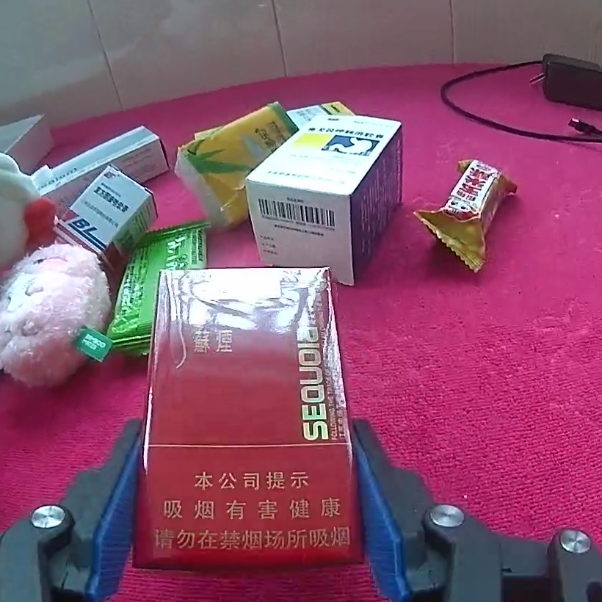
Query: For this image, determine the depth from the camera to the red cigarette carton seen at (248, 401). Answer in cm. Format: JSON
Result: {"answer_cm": 11.0}
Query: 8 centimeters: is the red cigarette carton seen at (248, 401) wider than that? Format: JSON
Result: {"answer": false}
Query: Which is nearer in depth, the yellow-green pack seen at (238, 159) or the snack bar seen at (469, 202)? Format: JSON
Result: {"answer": "snack bar"}
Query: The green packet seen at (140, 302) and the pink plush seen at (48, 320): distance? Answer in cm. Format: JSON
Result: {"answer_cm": 4.5}
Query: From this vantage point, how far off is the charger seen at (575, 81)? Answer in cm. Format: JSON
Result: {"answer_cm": 29.8}
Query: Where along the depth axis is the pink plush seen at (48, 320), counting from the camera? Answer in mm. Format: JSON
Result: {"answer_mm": 179}
